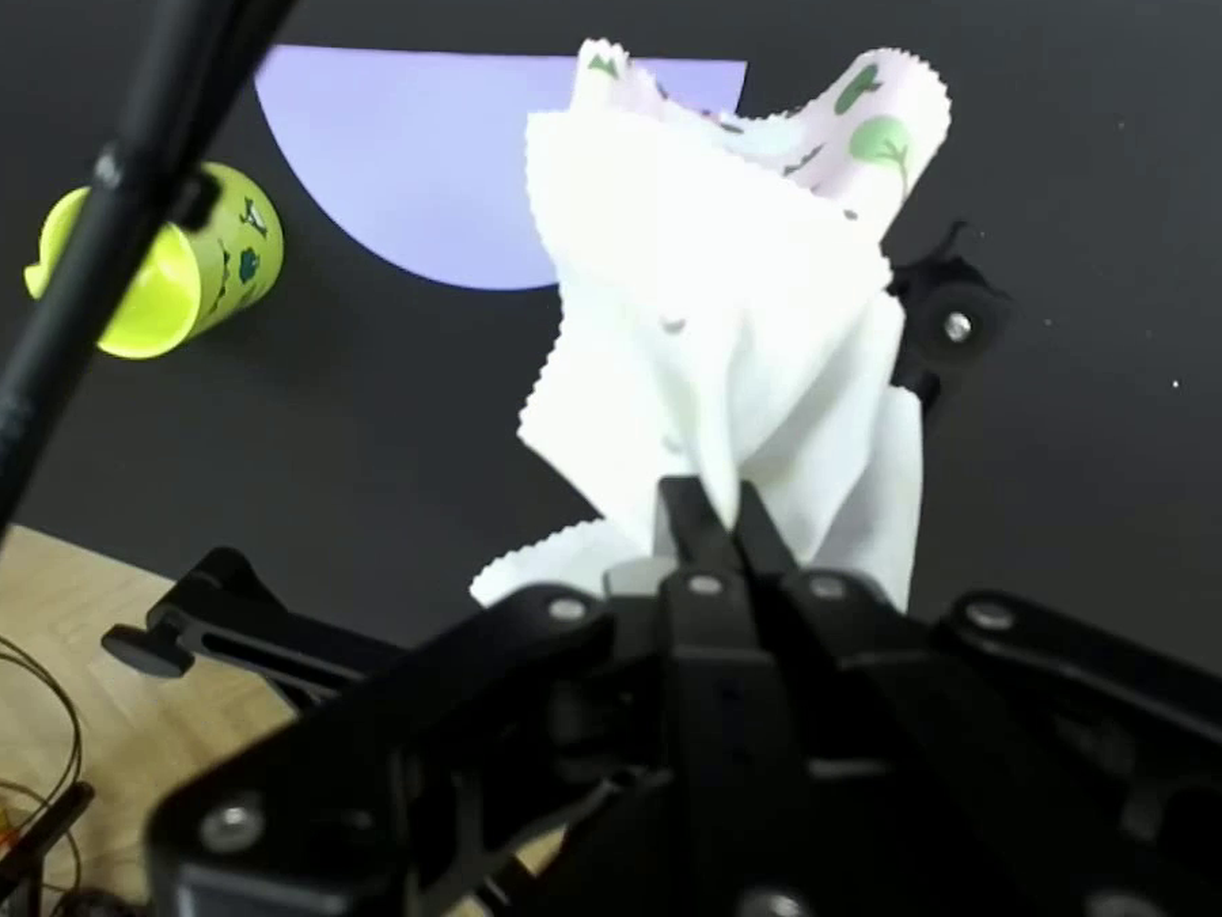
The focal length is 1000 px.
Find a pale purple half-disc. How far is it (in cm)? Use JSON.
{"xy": [397, 124], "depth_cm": 52.6}
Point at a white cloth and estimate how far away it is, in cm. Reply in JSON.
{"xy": [710, 215], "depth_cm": 17.8}
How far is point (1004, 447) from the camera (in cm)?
52.4
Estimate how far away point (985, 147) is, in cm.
47.0
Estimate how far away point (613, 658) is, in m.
0.12
